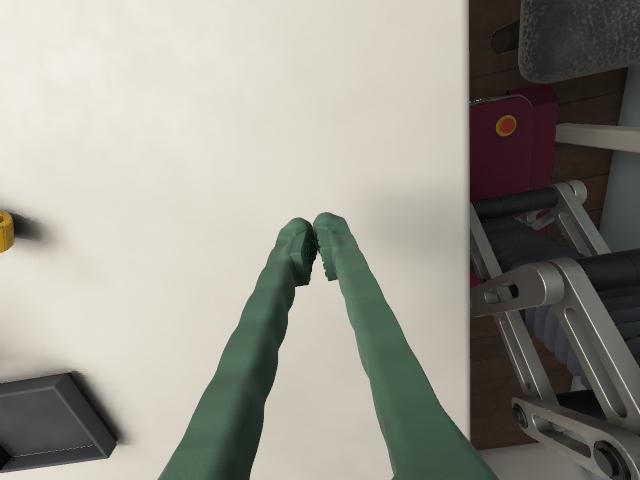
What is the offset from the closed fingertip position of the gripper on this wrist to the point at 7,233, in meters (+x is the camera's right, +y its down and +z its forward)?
(-0.262, -0.004, 0.083)

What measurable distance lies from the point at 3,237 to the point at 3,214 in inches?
1.01

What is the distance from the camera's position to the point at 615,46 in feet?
1.371

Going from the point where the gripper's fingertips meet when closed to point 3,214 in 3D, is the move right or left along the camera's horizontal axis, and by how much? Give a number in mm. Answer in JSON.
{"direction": "left", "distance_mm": 274}

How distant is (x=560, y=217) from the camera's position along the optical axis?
0.595 meters

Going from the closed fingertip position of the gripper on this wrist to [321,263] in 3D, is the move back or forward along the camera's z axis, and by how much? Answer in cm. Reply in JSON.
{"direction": "forward", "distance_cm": 12.0}

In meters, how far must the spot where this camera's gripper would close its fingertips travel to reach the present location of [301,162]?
0.105

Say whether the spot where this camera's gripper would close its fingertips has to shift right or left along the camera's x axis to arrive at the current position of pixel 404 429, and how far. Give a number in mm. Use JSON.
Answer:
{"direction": "right", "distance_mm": 19}

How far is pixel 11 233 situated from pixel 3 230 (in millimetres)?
11

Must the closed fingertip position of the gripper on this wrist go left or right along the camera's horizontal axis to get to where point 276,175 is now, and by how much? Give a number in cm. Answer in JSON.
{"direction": "left", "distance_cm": 3.5}

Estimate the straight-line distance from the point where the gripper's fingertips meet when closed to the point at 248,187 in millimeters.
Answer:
117

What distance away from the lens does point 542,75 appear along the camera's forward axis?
44.7 cm

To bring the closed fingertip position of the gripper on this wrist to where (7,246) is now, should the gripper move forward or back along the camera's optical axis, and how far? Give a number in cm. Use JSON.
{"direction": "forward", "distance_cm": 8.6}

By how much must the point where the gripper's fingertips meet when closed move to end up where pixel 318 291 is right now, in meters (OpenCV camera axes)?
(0.001, 0.054, 0.133)

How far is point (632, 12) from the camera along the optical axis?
0.401 m

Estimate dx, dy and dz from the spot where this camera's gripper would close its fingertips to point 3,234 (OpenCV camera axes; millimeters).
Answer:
(-262, -3, 80)

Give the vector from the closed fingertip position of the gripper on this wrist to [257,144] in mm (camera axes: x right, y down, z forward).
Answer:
(-49, -77, 76)

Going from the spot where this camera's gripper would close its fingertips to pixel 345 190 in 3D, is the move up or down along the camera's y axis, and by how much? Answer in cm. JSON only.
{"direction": "up", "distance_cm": 4.2}

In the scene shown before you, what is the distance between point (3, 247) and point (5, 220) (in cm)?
2.3

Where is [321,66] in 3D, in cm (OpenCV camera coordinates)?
(0.1, -13.1, 22.7)
